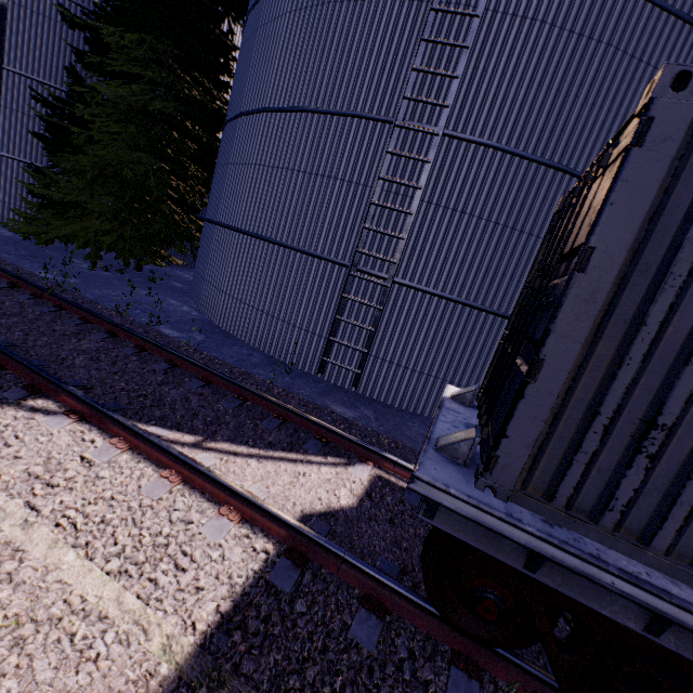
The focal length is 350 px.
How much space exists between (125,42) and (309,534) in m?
15.4

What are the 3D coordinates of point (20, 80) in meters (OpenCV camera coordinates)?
(-12.65, -10.30, 13.43)

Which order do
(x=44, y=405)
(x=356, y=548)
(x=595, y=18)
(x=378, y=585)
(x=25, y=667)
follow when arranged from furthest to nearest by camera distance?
(x=595, y=18) → (x=44, y=405) → (x=356, y=548) → (x=378, y=585) → (x=25, y=667)

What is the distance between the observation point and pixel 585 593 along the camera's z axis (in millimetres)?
2199

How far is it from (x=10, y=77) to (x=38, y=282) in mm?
11336

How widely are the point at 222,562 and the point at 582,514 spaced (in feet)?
9.14

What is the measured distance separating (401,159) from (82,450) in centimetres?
741

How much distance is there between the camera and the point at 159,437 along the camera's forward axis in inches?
165

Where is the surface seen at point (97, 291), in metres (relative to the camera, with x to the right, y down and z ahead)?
(-7.00, -1.54, 9.76)

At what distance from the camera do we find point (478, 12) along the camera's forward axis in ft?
20.9

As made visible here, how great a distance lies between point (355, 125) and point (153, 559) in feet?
27.3

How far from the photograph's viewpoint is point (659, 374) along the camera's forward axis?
6.66ft

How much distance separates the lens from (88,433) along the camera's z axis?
12.7ft

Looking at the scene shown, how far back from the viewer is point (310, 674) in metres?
2.41

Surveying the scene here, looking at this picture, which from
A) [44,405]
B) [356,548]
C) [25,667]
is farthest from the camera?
[44,405]

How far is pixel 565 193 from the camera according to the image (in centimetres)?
714

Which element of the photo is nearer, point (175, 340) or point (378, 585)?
point (378, 585)

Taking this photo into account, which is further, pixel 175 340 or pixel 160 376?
pixel 175 340

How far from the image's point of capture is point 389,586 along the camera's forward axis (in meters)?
2.96

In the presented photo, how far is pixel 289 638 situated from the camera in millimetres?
2572

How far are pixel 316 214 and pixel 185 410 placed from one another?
212 inches

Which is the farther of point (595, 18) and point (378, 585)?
point (595, 18)

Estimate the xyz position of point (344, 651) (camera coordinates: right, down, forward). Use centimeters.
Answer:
(-1, 227, 258)
